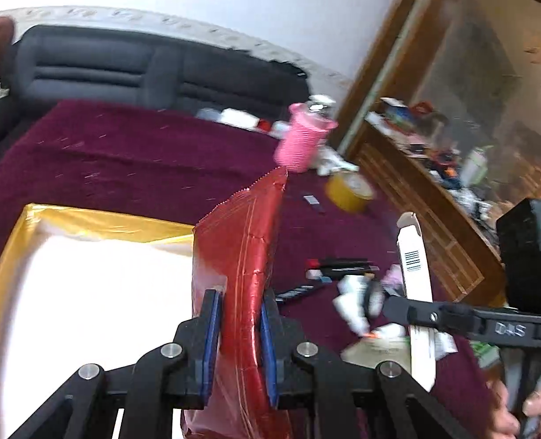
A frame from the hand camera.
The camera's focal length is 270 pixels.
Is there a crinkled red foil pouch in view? Yes.
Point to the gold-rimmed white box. (85, 304)
